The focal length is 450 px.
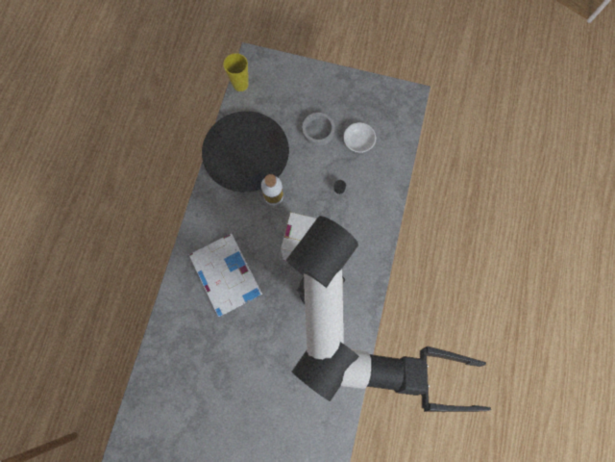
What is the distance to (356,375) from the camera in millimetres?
748

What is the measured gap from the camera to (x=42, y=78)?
2045mm

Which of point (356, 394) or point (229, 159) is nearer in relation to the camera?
point (356, 394)

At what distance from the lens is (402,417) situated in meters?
1.72

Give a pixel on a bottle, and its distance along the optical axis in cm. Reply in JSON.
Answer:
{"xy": [272, 190], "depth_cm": 115.5}

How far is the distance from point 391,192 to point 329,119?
0.27 meters

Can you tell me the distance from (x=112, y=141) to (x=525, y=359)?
6.345 feet

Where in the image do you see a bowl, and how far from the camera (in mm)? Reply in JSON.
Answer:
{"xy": [359, 137], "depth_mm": 1301}

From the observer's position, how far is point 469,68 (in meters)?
2.08

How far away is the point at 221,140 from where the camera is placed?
1291 millimetres

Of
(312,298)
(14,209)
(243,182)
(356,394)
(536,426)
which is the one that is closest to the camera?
(312,298)

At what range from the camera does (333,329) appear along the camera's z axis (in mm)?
728

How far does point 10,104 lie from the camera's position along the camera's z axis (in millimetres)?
2013

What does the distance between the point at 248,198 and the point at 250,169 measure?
84 mm

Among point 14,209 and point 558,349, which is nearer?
point 558,349

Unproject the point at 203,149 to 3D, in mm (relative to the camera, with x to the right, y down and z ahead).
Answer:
(-292, -228, 1267)

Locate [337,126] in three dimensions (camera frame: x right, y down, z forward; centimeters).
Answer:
(8.8, -30.3, 131.3)

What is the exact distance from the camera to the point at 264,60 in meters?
1.36

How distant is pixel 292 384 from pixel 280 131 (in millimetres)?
686

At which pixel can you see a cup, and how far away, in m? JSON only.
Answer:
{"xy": [237, 66], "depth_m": 1.299}
